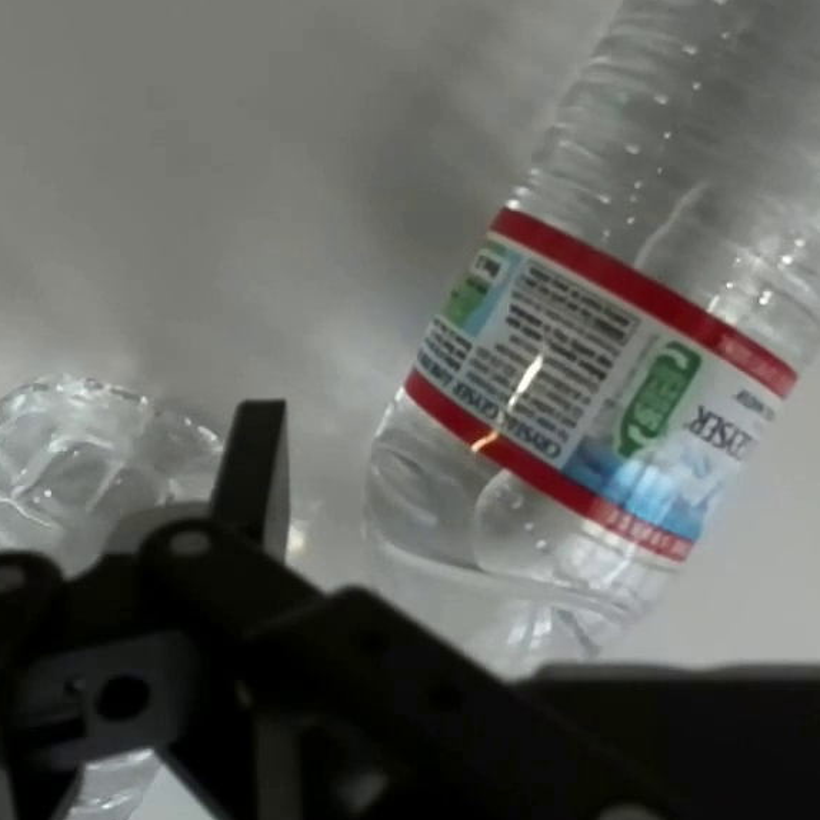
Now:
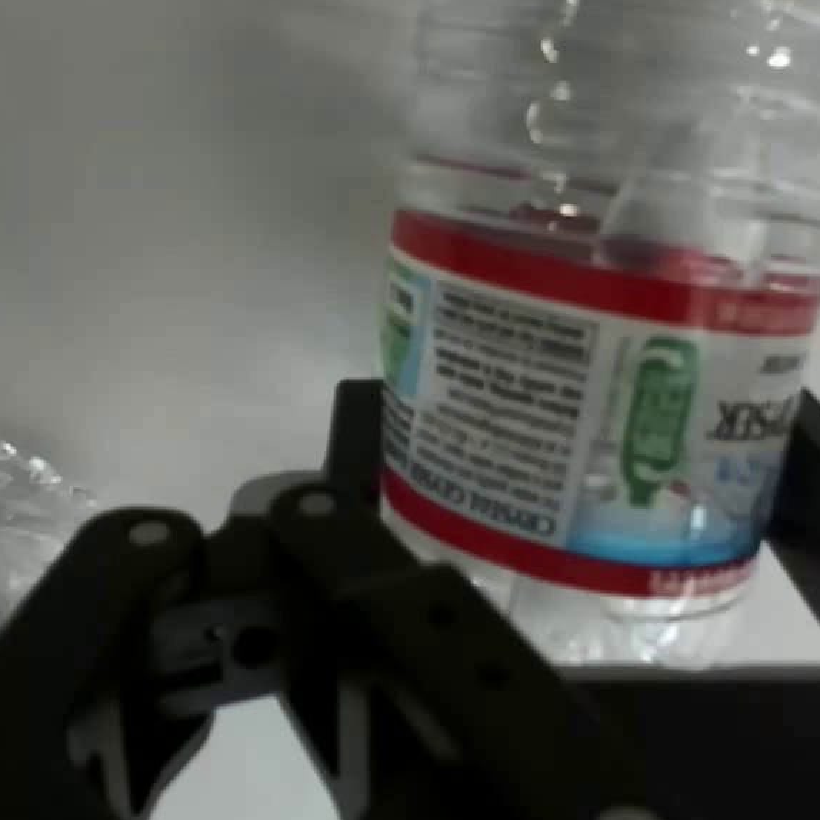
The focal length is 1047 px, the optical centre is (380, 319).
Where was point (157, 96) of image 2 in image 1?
[336, 172]
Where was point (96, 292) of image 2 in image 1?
[263, 313]
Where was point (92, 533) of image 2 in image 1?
on the gripper
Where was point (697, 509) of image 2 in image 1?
moved
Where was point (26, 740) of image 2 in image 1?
on the gripper
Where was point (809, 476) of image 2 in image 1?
on the gripper
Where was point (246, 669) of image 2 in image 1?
on the gripper
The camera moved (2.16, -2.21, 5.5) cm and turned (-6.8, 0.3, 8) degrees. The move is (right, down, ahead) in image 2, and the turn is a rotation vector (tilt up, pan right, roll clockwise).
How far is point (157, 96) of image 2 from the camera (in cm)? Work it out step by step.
In image 1: (336, 172)
Lens distortion: small
With the camera's turn undone = (336, 172) rotated by (6.8, -0.3, -8) degrees = (300, 51)
Disparity in x = 300 - 157 = 143 px
Pixels from centre = 300 - 380 = -80 px
Depth = (focal length * move right - pixels from centre * move ahead) / disparity = (1047 * 2.16 - (-80) * 5.5) / 143 = (2261.52 - (-440)) / 143 = 2701.52 / 143 = 18.9 cm
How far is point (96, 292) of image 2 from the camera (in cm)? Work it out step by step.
In image 1: (263, 313)
Lens distortion: small
With the camera's turn undone = (263, 313) rotated by (6.8, -0.3, -8) degrees = (248, 205)
Disparity in x = 248 - 96 = 152 px
Pixels from centre = 248 - 380 = -132 px
Depth = (focal length * move right - pixels from centre * move ahead) / disparity = (1047 * 2.16 - (-132) * 5.5) / 152 = (2261.52 - (-726)) / 152 = 2987.52 / 152 = 19.7 cm
